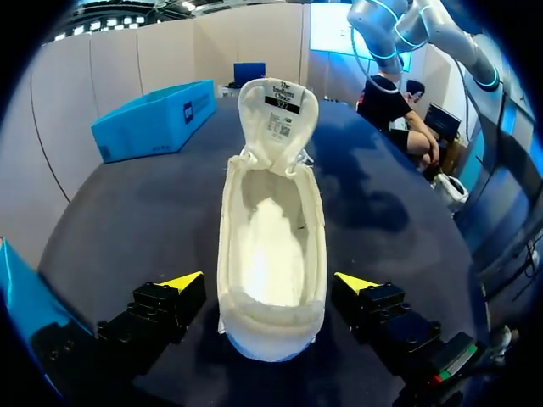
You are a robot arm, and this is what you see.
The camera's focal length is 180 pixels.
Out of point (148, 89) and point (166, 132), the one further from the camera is point (148, 89).
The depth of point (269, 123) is 6.0 inches.
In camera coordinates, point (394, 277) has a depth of 6.9 inches.
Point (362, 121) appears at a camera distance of 24.0 inches.
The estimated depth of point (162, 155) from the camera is 14.8 inches.
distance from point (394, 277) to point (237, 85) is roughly 69.3 inches
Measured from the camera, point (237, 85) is 53.5 inches away.
